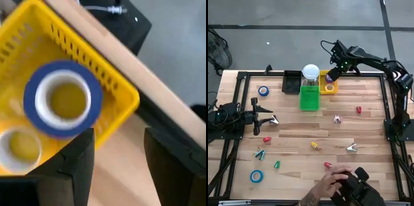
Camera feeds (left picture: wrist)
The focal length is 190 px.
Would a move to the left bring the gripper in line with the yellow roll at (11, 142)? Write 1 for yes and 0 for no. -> 1
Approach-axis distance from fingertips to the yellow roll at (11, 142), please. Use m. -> About 0.064 metres
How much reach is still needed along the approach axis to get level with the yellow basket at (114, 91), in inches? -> About 1.9 inches
